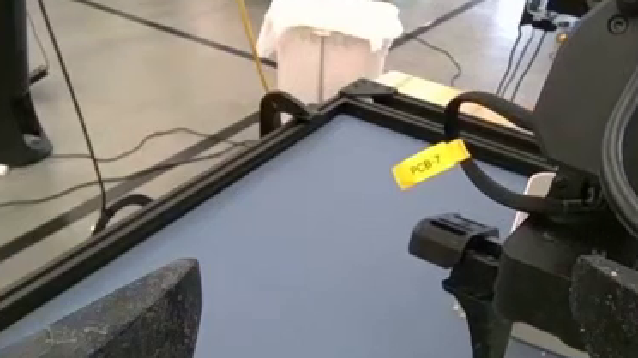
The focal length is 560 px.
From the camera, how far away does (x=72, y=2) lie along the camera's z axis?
376.5cm

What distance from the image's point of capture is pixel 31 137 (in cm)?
218.1

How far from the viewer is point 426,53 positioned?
328.1 cm

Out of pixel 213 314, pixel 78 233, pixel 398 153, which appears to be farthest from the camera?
pixel 78 233

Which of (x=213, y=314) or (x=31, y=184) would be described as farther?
(x=31, y=184)

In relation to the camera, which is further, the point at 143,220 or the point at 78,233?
the point at 78,233

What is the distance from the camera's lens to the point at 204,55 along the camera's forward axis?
10.302ft

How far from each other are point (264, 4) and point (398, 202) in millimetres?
3615

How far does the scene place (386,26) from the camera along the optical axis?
74.53 inches

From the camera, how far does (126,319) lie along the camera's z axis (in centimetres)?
7.8

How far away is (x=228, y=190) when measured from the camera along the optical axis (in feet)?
1.92

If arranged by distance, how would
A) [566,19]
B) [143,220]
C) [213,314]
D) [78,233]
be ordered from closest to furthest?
[213,314] → [143,220] → [566,19] → [78,233]

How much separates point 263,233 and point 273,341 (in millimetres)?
131

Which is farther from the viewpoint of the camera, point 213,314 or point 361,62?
point 361,62

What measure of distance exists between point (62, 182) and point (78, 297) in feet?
5.79

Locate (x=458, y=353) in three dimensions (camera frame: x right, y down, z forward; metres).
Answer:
(0.107, 0.134, 0.417)

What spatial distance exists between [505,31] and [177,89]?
7.300 ft

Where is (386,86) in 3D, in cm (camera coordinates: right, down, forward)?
(9.5, -13.0, 78.1)

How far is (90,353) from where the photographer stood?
0.224ft

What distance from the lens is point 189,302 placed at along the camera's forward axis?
0.10 meters

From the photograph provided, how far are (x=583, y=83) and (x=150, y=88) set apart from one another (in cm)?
276.2

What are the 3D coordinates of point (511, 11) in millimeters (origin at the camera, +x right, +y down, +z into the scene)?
(1446, -1258, 4130)

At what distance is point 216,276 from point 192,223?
3.16 inches
